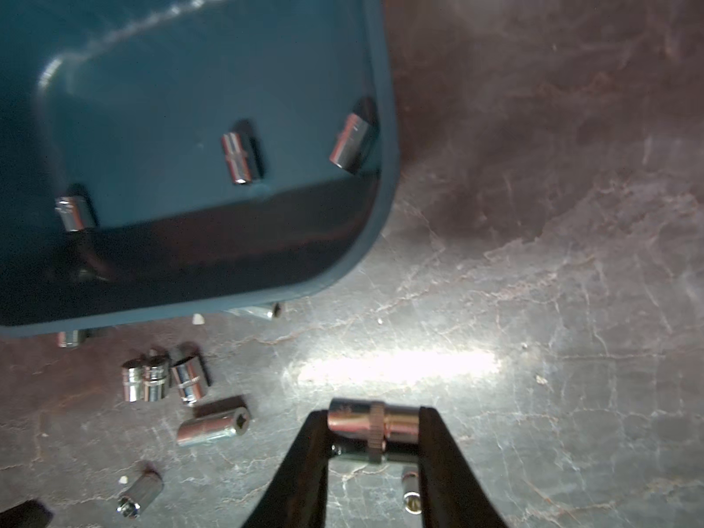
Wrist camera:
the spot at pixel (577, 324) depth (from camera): 15.3 cm.
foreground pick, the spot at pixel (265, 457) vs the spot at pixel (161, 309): The spot at pixel (161, 309).
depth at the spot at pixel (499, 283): 15.9 cm.
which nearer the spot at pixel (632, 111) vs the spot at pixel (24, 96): The spot at pixel (632, 111).
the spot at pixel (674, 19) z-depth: 12.2 cm.
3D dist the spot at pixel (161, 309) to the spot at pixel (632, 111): 23.0 cm.
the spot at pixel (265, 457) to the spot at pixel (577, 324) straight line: 21.8 cm.
